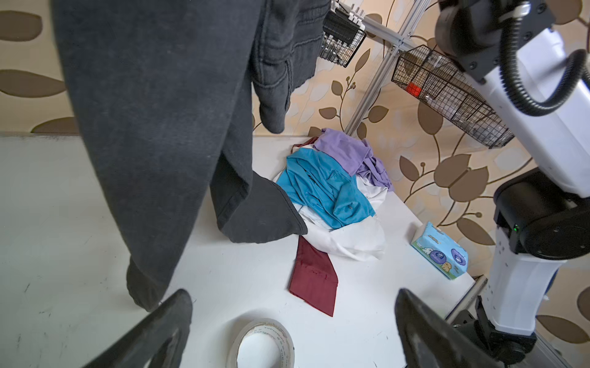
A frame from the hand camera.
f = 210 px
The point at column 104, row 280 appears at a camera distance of 32.1 centimetres.
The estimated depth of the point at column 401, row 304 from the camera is 9.0 centimetres.
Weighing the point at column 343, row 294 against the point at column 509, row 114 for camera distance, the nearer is the point at column 509, row 114.
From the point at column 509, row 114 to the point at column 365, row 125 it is 79.8 centimetres.
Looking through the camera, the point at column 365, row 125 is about 99.3 centimetres away.
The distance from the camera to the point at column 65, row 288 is 29.9 centimetres.
